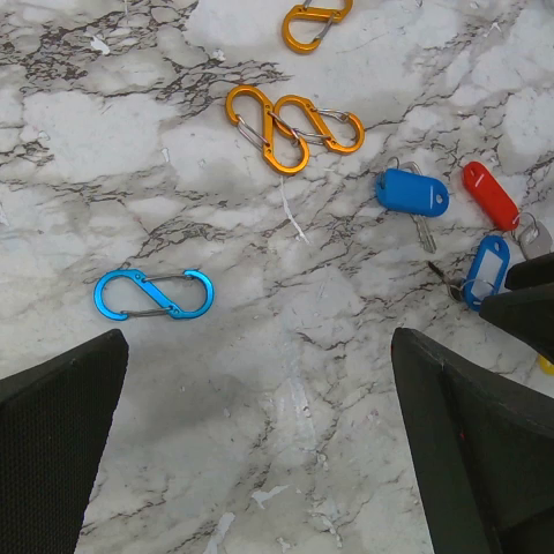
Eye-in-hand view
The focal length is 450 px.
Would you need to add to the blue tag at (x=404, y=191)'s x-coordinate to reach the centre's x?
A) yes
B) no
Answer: B
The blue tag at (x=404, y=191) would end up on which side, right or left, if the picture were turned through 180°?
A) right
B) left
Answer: B
